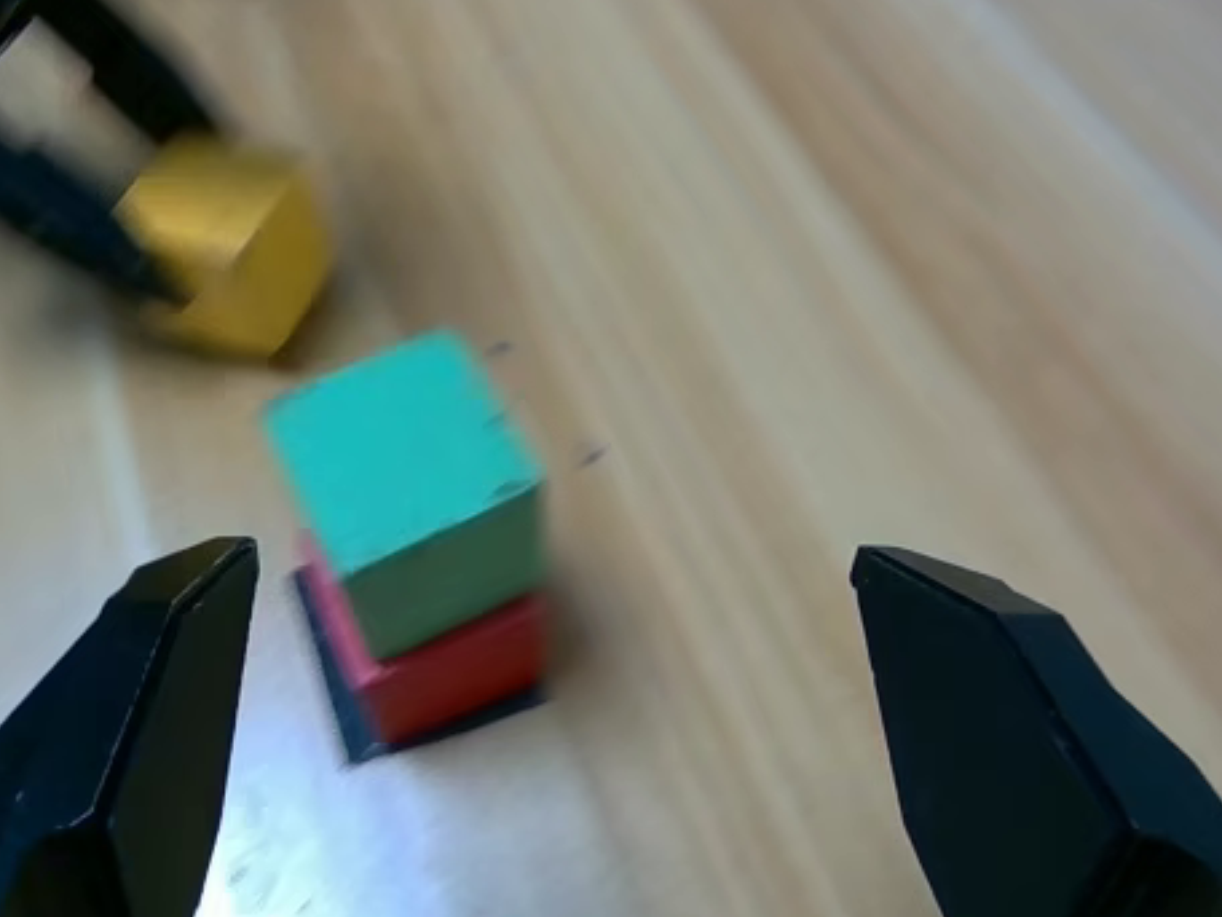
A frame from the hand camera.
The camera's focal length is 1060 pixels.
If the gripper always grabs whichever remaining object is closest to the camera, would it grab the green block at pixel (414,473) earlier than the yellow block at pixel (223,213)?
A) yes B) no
A
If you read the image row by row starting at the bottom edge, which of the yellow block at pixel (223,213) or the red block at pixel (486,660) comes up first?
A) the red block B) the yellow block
A
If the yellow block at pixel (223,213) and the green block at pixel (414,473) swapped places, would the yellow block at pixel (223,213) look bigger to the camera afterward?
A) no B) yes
B
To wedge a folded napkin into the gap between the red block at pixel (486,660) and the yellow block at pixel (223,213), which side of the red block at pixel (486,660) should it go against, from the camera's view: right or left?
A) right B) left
B
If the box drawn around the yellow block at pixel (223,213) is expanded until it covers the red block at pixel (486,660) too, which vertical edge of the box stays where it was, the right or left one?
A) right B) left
B
